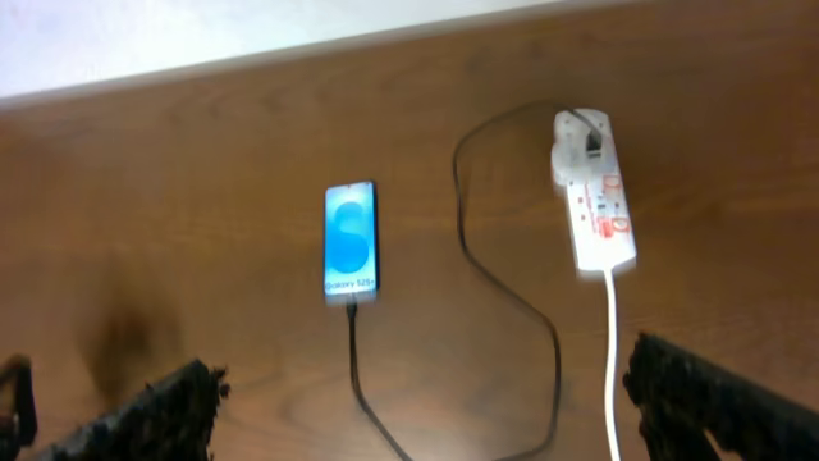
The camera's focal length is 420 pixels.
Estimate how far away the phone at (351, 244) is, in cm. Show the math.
Physical span ≈ 16.2 cm
Opposite edges: (351, 185), (351, 301)
Span in the image = 301 − 185 = 116 px
Depth = focal length × physical span ÷ span in the image = 420 × 16.2 ÷ 116 = 58.7 cm
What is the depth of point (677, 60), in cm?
55.2
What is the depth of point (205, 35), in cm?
69.3
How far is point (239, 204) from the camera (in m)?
0.633
